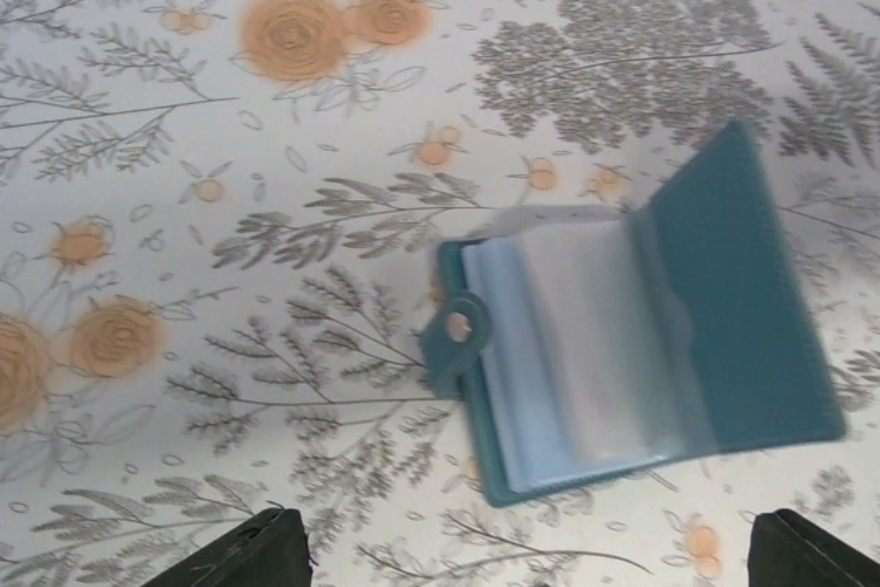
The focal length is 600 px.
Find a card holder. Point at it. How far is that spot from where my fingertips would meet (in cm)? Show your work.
Where the fingertips would meet: at (532, 542), depth: about 9.5 cm
Card holder: at (698, 383), depth: about 22.6 cm
Ahead = object depth - fingertip depth = 22.6 - 9.5 = 13.1 cm
Right of the fingertips: about 6.6 cm
Down from the fingertips: about -1.3 cm
Total distance = sqrt(ahead^2 + right^2 + down^2) = sqrt(13.1^2 + 6.6^2 + (-1.3)^2) = 14.7 cm
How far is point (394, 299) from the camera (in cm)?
23.3
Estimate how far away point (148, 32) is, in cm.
24.0
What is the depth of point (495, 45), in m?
0.267
